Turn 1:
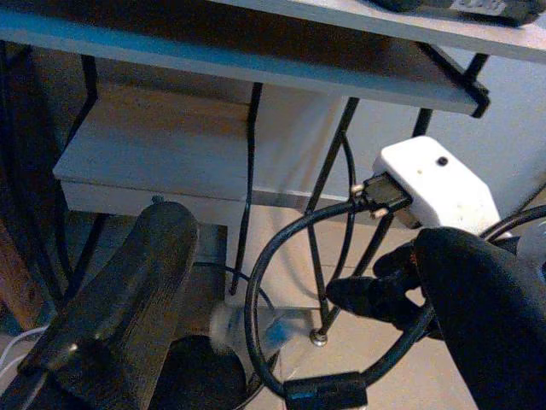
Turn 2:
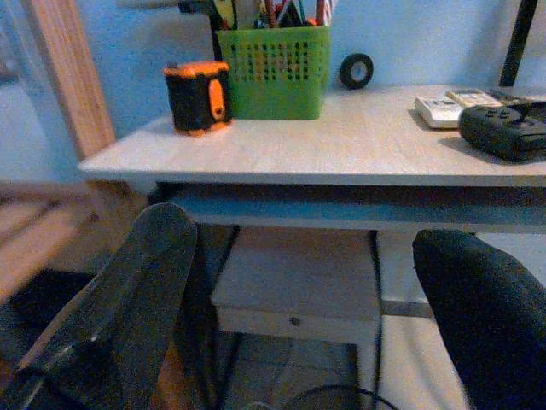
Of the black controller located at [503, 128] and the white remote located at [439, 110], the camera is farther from the white remote.
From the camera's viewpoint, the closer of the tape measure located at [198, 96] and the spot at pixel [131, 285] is the spot at pixel [131, 285].
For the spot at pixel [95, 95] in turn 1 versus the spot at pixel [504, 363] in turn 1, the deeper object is the spot at pixel [95, 95] in turn 1.
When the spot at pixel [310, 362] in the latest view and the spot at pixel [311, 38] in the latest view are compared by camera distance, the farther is the spot at pixel [310, 362] in the latest view.
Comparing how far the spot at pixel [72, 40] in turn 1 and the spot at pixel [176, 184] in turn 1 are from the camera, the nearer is the spot at pixel [72, 40] in turn 1.
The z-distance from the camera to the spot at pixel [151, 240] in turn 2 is 0.076 metres.
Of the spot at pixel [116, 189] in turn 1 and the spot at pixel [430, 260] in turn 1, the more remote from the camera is the spot at pixel [116, 189] in turn 1.
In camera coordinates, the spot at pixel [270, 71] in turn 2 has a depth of 0.461 metres.
